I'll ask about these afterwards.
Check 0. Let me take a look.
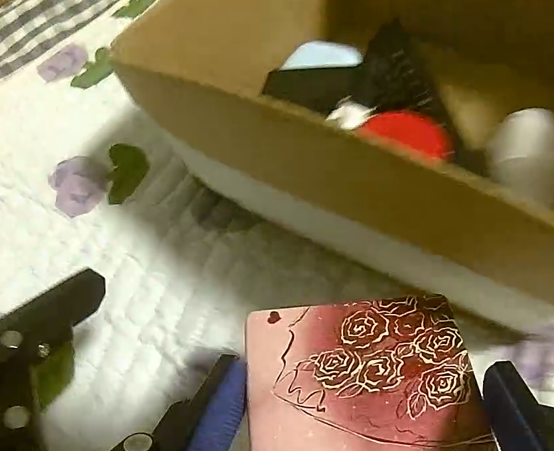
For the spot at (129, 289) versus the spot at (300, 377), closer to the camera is the spot at (300, 377).
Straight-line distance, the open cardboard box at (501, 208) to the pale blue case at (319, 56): 20 centimetres.
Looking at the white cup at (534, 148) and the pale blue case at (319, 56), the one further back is the pale blue case.
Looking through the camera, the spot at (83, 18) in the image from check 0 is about 29 centimetres away.
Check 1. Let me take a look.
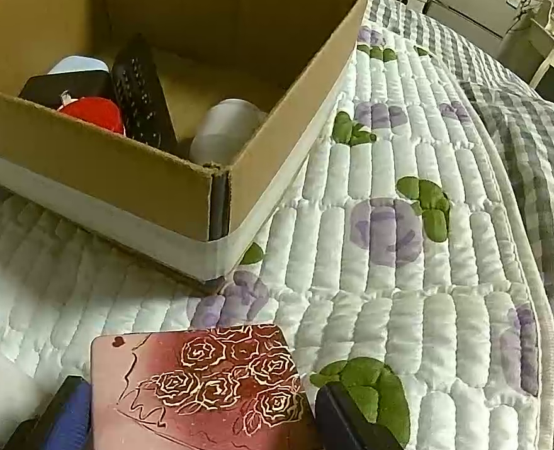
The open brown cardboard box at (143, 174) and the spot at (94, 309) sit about 10 centimetres from each other.
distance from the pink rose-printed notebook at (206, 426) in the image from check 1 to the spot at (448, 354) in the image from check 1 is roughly 9 centimetres
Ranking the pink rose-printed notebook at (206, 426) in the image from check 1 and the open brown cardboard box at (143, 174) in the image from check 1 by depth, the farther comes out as the open brown cardboard box.
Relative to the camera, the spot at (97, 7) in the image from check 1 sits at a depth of 27 centimetres.
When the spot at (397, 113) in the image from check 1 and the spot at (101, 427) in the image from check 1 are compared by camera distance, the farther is the spot at (397, 113) in the image from check 1.
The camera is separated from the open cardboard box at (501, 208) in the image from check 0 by 9 centimetres.
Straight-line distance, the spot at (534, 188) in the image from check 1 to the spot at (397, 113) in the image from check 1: 13 centimetres.
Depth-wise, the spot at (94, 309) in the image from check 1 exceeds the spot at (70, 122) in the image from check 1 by 7 centimetres.
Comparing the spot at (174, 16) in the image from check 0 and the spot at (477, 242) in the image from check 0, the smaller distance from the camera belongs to the spot at (477, 242) in the image from check 0.
